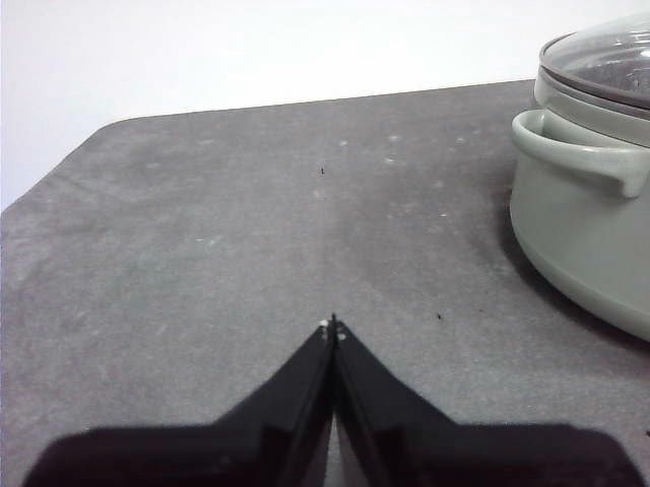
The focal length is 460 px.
- Does pixel (535, 253) sit beyond the 0.7 m mark from the camera?
- No.
- Going by depth from the camera, is pixel (278, 87) the nearer one relative to pixel (620, 130)?
- No.
- Report the depth value at pixel (525, 151).
- Around 0.235 m.
- For this image, determine the depth of pixel (27, 119).
- Around 0.740 m.
